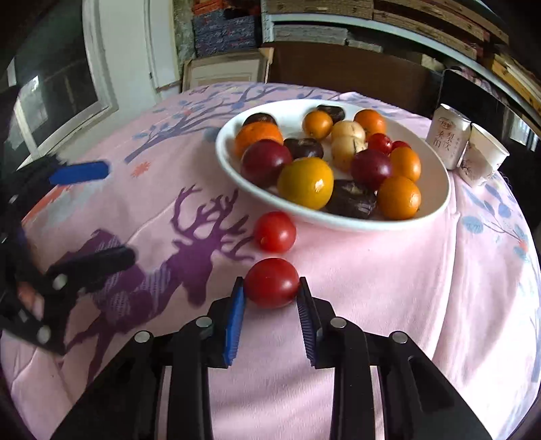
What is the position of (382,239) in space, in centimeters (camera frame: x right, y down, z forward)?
(8.9, 0.7, 15.2)

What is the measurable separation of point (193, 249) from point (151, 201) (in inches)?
3.38

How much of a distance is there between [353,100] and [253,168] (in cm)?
38.2

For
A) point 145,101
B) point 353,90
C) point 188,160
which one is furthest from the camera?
point 145,101

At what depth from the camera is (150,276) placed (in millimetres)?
138

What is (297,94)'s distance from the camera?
378mm

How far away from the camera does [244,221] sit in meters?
0.168

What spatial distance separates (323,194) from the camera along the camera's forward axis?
128 mm

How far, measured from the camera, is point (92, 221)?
180 millimetres

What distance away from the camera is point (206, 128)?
28.4 cm

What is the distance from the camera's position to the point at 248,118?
0.207 meters

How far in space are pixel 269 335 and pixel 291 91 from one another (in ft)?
1.528

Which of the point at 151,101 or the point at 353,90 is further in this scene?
the point at 151,101

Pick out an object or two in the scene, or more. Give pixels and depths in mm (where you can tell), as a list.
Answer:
- white plate (436, 203): 136 mm
- paper cup (484, 159)
- drink can (447, 135)

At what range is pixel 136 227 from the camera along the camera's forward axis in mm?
169

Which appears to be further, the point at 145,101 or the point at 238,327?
the point at 145,101

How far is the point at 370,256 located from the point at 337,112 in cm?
20.6

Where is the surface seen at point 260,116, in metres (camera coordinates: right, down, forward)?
(-0.012, -0.123, 0.202)
